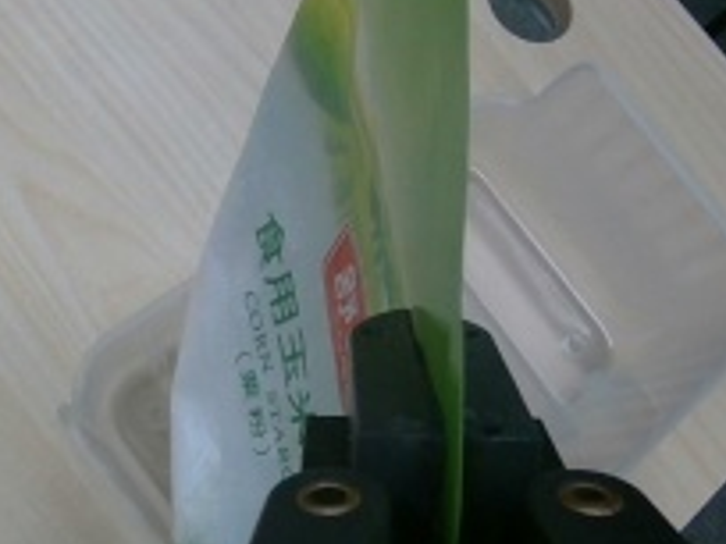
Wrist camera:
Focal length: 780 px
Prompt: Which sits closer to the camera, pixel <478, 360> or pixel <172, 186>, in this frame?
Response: pixel <478, 360>

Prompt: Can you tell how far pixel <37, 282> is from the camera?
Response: 31.6 cm

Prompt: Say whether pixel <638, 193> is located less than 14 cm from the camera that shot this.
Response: nope

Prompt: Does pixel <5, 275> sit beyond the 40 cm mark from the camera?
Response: nope

